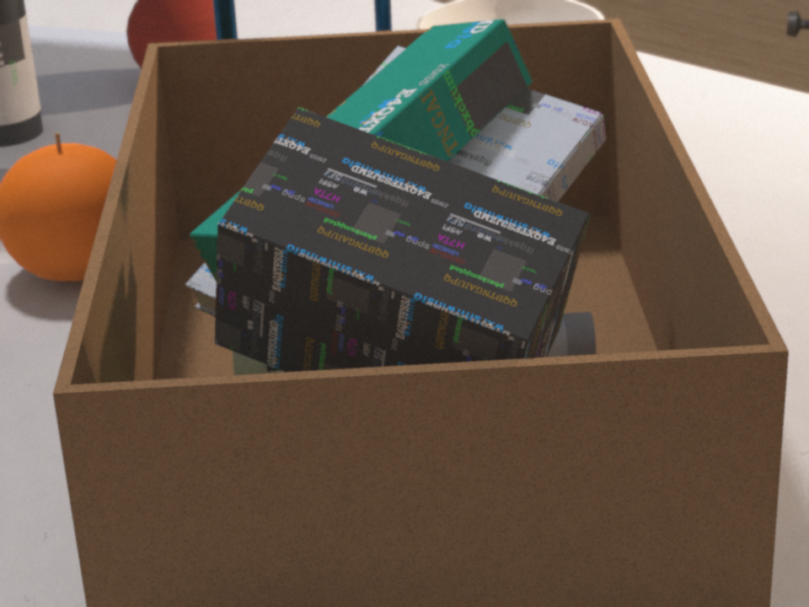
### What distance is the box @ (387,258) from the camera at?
62.1cm

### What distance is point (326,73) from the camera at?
93.8cm

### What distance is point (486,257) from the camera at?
62.6cm

